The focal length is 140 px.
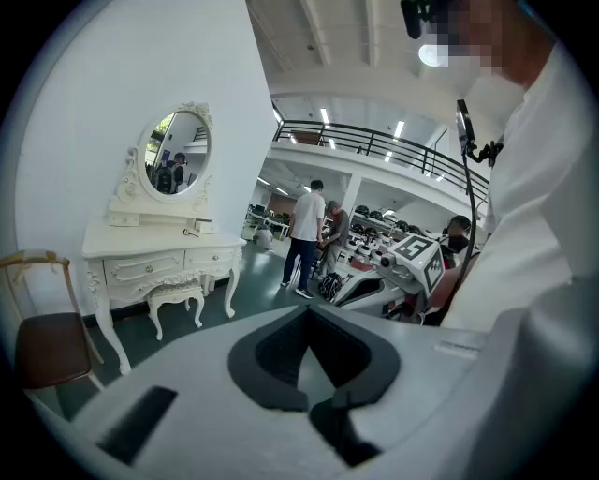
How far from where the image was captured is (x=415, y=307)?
0.572ft

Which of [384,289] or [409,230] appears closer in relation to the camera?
[384,289]

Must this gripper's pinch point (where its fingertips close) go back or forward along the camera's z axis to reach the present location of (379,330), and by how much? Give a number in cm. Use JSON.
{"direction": "back", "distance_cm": 4.7}

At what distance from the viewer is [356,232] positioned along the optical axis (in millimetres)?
3306

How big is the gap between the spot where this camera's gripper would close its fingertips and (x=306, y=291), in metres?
2.284

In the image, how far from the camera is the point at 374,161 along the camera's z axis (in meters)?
2.881

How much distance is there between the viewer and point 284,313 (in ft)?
0.300

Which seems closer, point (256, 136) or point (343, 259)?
point (256, 136)

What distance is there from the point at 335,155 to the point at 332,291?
3069 millimetres

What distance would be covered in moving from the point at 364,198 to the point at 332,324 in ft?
14.881

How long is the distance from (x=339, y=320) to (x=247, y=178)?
1624mm

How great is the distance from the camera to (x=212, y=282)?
130.0 cm

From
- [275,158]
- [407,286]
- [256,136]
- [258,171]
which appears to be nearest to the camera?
[407,286]

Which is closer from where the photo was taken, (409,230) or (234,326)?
(234,326)

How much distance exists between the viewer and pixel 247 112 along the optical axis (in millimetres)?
973

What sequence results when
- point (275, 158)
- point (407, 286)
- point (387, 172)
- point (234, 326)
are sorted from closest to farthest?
point (234, 326) → point (407, 286) → point (387, 172) → point (275, 158)

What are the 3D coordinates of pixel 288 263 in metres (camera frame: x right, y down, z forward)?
(-0.213, 0.392, 2.293)

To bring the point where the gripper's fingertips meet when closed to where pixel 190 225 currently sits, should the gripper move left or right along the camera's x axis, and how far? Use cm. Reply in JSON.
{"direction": "left", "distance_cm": 82.3}

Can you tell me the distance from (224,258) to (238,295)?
0.947 m

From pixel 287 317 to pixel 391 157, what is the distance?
446.3 centimetres

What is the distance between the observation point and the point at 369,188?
136.38 inches

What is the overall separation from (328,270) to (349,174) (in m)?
2.327

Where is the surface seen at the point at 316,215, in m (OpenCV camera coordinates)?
(0.222, -0.366, 2.036)

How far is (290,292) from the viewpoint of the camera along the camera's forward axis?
7.192 feet

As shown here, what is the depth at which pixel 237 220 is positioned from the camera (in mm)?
1514

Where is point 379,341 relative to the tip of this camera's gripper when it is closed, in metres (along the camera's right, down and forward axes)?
(0.029, -0.006, -0.057)

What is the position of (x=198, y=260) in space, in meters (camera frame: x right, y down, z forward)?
(-0.600, 0.117, 0.715)
